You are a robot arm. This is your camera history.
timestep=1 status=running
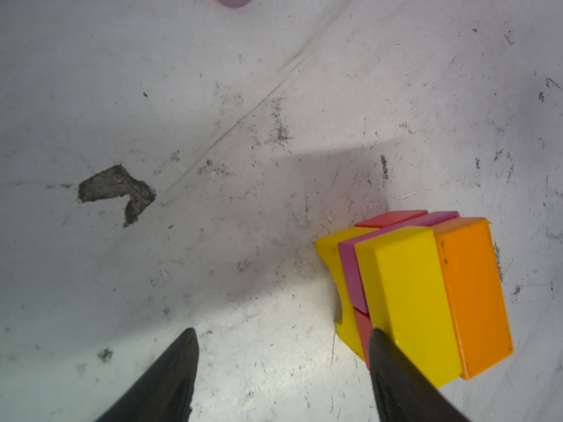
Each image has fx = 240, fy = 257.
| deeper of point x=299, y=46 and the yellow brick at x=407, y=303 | point x=299, y=46 |
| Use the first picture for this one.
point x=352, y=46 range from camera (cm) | 15.3 |
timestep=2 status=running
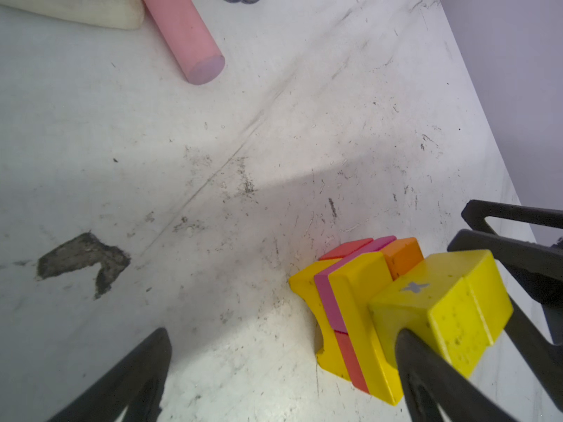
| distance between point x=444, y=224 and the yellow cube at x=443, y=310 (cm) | 22.4 |
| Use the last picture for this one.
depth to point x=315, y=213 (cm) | 18.1 |
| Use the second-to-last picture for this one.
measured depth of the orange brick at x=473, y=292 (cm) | 9.7 |
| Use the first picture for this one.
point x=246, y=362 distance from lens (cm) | 13.2 |
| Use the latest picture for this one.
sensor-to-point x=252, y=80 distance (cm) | 17.8 |
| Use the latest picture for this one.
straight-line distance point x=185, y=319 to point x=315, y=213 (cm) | 10.7 |
